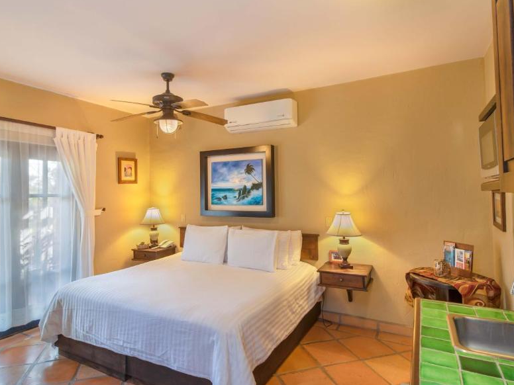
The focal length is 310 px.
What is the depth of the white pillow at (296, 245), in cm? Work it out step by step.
Edge pixels: (296, 230), (295, 264)
True span ≈ 37.4 cm
Span in pixels = √((296 − 295)² + (264 − 230)²) = 34 px
Depth = focal length × true span / span in pixels = 310 × 37.4 / 34 = 341.0 cm
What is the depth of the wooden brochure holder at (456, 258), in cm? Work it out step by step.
Edge pixels: (458, 242), (458, 274)
True span ≈ 27.6 cm
Span in pixels = 274 − 242 = 32 px
Depth = focal length × true span / span in pixels = 310 × 27.6 / 32 = 267.4 cm
